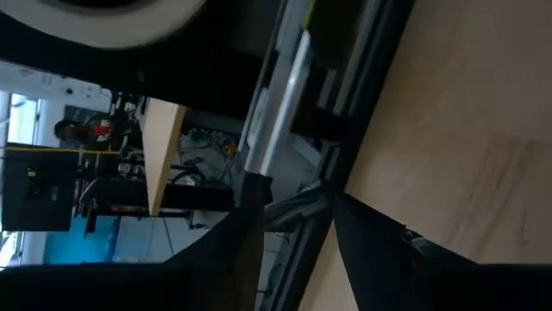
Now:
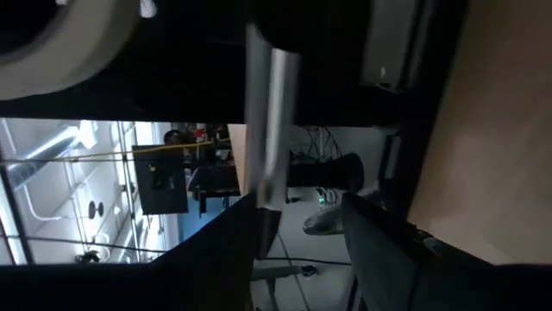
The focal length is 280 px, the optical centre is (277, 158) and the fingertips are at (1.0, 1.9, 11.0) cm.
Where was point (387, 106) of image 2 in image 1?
[334, 125]
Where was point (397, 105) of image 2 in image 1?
[340, 126]
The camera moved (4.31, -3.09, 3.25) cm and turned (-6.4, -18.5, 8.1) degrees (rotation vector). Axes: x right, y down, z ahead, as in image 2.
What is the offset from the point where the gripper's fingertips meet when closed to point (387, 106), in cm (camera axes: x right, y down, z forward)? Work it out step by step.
In image 1: (334, 125)
Lens distortion: small
With the camera's turn undone = (334, 125) rotated by (6.4, 18.5, -8.1) degrees = (432, 70)
Parallax in x = 432 - 387 = 45 px
Pixels from centre = 432 - 277 = 155 px
Depth = (focal length * move right - pixels from centre * move ahead) / parallax = (280 * 4.31 - 155 * 3.25) / 45 = (1206.8 - 503.75) / 45 = 703.05 / 45 = 15.6 cm
Right of the camera = (x - centre x) * depth / focal length = (387 - 277) * 15.6 / 280 = 6.1 cm
Down from the camera = (y - centre y) * depth / focal length = (106 - 158) * 15.6 / 280 = -2.9 cm
Offset = (right, down, depth) - fingertips = (6.1, -2.9, 15.6) - (1.0, 1.9, 11.0) = (5.1, -4.8, 4.6) cm
If I closed now, would that point be between the fingertips? no
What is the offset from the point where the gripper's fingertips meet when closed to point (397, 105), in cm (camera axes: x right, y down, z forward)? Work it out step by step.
In image 1: (340, 126)
Lens distortion: small
With the camera's turn undone = (340, 126) rotated by (6.4, 18.5, -8.1) degrees = (440, 70)
Parallax in x = 440 - 397 = 43 px
Pixels from centre = 440 - 277 = 163 px
Depth = (focal length * move right - pixels from centre * move ahead) / parallax = (280 * 4.31 - 163 * 3.25) / 43 = (1206.8 - 529.75) / 43 = 677.05 / 43 = 15.7 cm
Right of the camera = (x - centre x) * depth / focal length = (397 - 277) * 15.7 / 280 = 6.7 cm
Down from the camera = (y - centre y) * depth / focal length = (105 - 158) * 15.7 / 280 = -3.0 cm
Offset = (right, down, depth) - fingertips = (6.7, -3.0, 15.7) - (1.0, 1.9, 11.0) = (5.7, -4.9, 4.7) cm
If I closed now, would that point be between the fingertips? no
